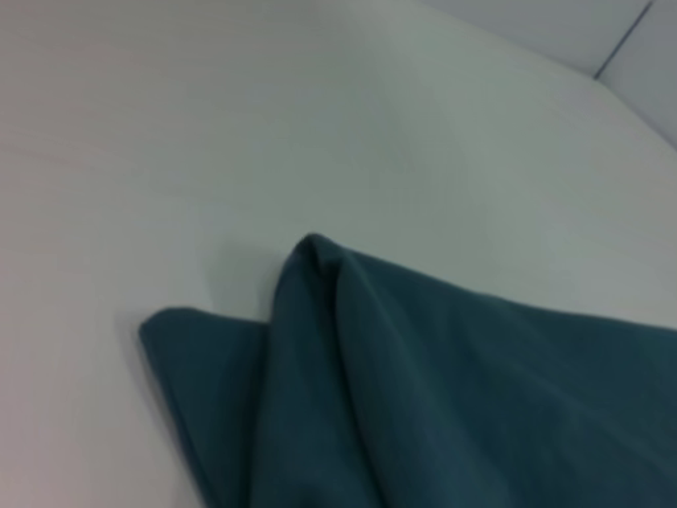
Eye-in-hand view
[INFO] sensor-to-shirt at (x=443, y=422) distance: 34.4 centimeters
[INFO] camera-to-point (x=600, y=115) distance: 105.5 centimeters
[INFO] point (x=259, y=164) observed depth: 46.5 centimeters
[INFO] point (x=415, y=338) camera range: 40.0 centimeters
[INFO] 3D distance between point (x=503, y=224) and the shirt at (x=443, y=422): 26.6 centimeters
